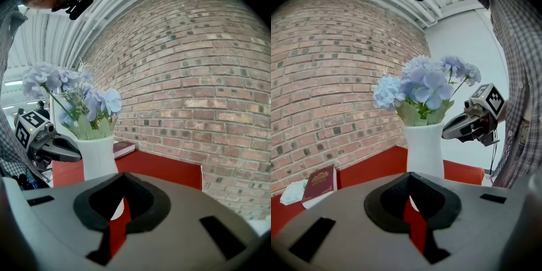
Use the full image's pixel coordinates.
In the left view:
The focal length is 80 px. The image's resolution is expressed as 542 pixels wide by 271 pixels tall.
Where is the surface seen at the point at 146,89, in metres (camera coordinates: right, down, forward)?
(0.082, -0.320, 0.519)

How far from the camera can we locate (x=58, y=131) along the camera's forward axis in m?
0.964

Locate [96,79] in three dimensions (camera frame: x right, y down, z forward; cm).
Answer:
(-49.0, -75.9, 85.3)

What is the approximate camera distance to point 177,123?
0.450m

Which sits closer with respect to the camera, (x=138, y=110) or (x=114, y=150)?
(x=114, y=150)

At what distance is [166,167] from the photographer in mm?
427

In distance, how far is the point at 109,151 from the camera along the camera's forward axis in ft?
0.455

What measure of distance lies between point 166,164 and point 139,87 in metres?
0.551

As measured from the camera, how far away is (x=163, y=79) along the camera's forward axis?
0.433m

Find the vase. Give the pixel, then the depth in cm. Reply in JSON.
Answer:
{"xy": [98, 156], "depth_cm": 12.2}

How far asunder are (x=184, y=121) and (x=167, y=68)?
0.341 meters

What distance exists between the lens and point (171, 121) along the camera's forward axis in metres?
0.472

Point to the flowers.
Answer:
(75, 93)

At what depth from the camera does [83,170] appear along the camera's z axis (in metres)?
0.367

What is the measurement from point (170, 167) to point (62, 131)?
5.138ft

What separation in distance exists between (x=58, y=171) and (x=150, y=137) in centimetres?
63.8

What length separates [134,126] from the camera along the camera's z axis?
65.2 centimetres

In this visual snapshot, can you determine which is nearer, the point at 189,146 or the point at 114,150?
the point at 189,146
